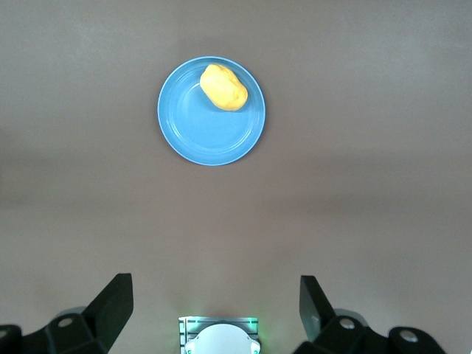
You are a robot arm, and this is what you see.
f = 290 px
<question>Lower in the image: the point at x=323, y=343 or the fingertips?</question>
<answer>the point at x=323, y=343</answer>
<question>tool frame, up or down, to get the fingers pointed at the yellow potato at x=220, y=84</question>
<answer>up</answer>
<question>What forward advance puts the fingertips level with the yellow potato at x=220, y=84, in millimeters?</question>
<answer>343</answer>
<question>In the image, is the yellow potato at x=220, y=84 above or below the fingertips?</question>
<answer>above</answer>
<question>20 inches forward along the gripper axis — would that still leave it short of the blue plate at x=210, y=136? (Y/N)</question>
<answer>N</answer>
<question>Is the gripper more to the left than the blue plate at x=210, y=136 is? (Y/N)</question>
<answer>N</answer>
